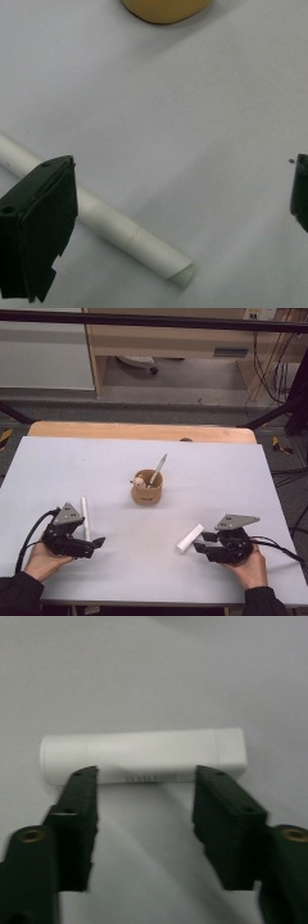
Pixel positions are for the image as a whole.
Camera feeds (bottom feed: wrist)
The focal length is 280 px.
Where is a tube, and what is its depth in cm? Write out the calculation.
Location: (144, 756)
Edges: (40, 762), (245, 753)
Size in pixels = sqrt((245 - 40)^2 + (762 - 753)^2) = 205 px
Physical size: about 8.9 cm
Depth = focal length * physical size / size in pixels = 280 * 8.9 / 205 = 12.2 cm
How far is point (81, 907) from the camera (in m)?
0.113
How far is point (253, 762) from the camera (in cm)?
13.4
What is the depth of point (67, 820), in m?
0.071
